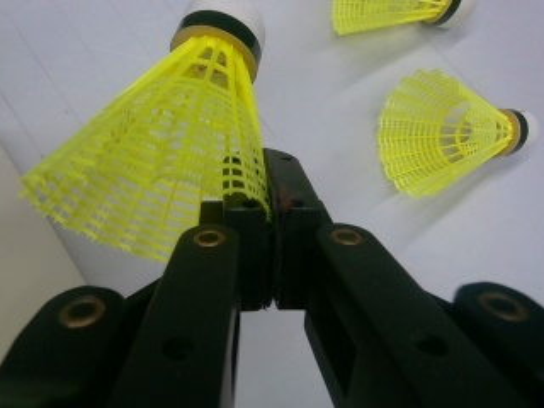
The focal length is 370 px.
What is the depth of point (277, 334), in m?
0.200
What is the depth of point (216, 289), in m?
0.061
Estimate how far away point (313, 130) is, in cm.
22.5
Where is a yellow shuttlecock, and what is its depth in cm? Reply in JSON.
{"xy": [444, 131], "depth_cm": 21.4}
